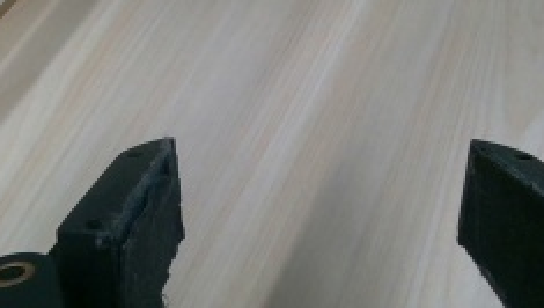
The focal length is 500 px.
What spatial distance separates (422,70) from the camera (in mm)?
189

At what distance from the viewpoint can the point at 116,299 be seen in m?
0.070

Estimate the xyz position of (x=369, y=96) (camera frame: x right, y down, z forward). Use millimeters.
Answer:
(36, -21, 185)

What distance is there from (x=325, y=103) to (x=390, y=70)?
0.095 ft

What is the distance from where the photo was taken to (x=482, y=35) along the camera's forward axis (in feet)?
0.644

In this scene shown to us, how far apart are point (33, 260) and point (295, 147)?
0.116m

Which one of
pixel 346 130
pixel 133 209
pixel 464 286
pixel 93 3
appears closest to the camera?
pixel 133 209

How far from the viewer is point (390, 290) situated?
15.8 cm

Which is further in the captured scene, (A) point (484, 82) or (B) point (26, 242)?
(A) point (484, 82)

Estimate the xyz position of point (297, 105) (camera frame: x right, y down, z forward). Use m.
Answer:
(0.009, -0.018, 0.183)

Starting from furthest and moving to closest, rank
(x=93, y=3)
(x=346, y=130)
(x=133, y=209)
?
(x=93, y=3)
(x=346, y=130)
(x=133, y=209)

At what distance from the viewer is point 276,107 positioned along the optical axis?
182mm

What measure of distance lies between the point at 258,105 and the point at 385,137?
0.154ft

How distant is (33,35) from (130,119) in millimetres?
55

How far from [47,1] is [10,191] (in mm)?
80

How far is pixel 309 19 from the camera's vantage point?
0.198 metres

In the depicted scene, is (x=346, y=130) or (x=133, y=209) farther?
(x=346, y=130)

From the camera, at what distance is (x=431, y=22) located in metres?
0.199

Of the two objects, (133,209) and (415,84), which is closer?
(133,209)

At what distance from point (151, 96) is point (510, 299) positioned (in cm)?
13.7

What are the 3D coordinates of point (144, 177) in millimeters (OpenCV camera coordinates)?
(-21, 4, 84)

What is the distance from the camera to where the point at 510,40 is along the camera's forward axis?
19.6cm

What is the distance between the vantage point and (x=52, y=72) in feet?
0.612
